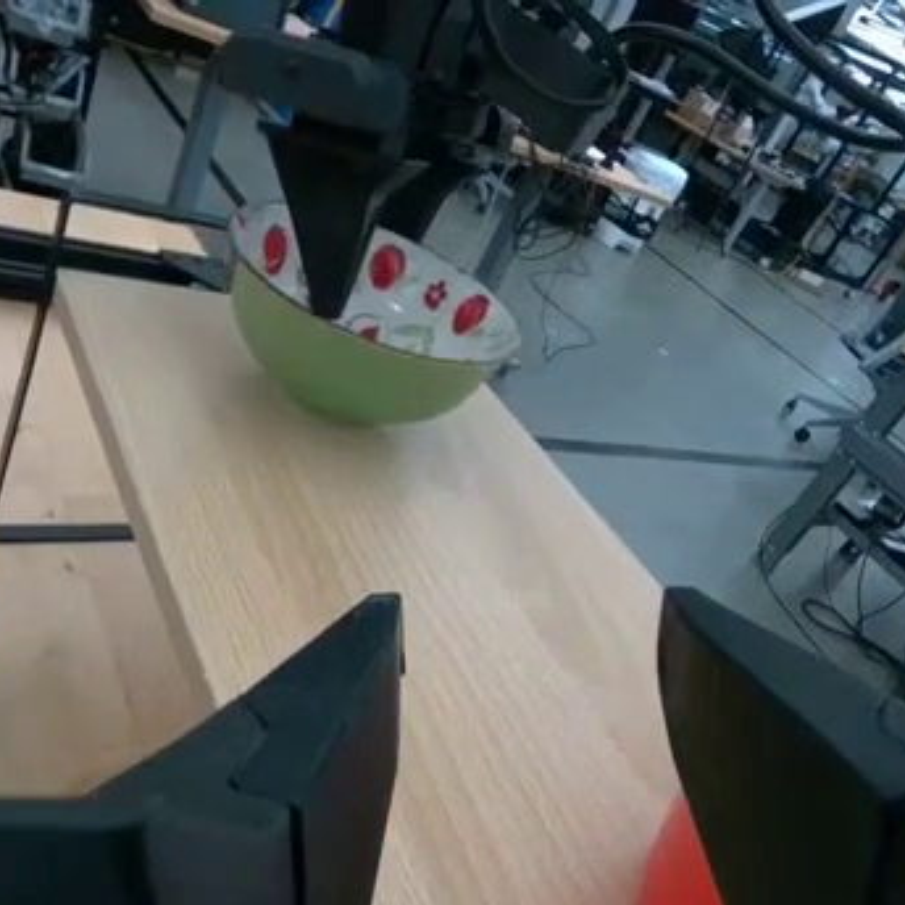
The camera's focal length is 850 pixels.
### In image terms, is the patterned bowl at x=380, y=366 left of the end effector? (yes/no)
yes

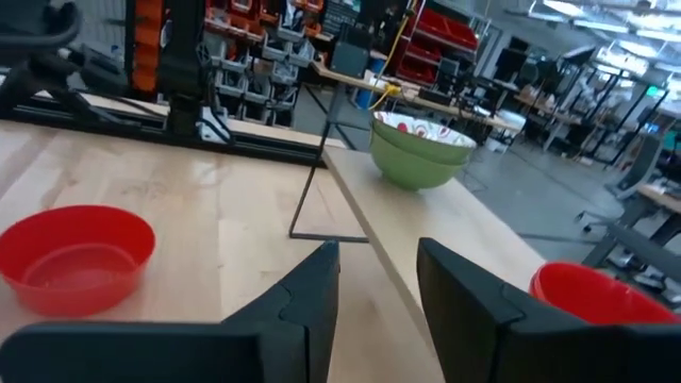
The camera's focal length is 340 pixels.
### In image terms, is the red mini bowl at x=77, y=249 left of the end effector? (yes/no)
yes

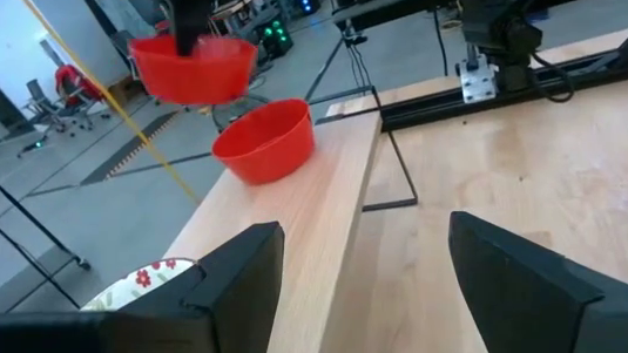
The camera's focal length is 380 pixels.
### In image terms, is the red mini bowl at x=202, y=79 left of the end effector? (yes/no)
yes

